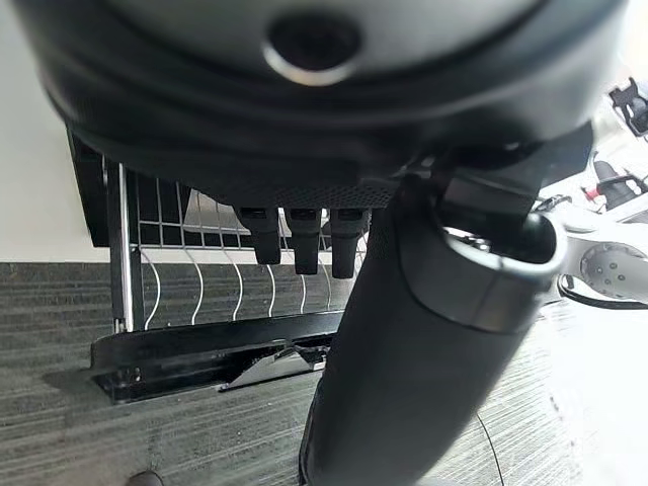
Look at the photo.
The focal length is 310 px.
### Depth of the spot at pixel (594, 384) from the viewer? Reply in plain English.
137.6 centimeters or so.

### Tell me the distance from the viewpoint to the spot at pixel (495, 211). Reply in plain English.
I'd say 6.1 centimeters.

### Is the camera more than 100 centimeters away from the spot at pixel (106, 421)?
no

